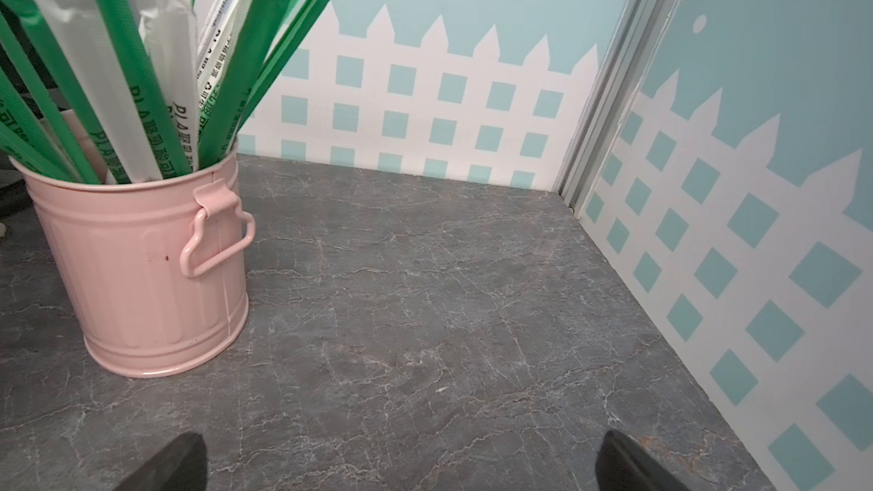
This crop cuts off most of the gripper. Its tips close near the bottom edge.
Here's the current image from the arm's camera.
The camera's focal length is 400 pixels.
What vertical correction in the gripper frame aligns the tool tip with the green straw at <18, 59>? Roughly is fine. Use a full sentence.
The TCP, moving up or down in the gripper's frame to center on the green straw at <18, 59>, needs to go 8 cm up.
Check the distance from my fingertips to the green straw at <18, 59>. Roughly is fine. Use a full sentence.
The green straw at <18, 59> lies roughly 20 cm from the fingertips.
